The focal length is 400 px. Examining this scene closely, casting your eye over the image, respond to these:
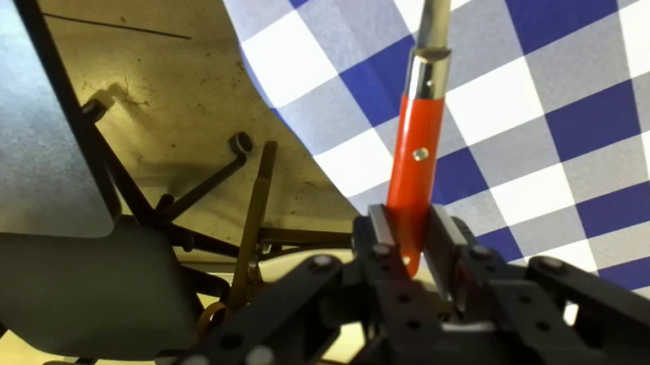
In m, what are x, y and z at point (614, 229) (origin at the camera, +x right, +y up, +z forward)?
(0.214, -0.035, 0.296)

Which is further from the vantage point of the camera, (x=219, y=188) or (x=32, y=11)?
(x=219, y=188)

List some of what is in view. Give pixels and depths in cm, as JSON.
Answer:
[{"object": "spoon", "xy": [420, 126], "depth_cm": 14.0}]

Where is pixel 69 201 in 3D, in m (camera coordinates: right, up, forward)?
(-0.177, -0.013, 0.282)

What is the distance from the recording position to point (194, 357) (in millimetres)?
84

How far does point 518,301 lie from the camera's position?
98 millimetres

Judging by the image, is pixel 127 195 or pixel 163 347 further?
pixel 127 195

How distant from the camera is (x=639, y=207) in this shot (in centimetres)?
28.1

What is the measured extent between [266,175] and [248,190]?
0.915 ft

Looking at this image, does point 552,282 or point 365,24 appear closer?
point 552,282

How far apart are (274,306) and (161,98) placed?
1220mm

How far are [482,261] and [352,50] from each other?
139 millimetres

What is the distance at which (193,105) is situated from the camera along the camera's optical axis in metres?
1.201

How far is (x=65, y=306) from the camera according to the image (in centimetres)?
99.9

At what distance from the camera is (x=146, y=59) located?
1.117m

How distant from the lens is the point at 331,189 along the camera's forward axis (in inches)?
54.11

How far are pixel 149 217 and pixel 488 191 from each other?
3.791ft

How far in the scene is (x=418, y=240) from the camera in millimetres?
161
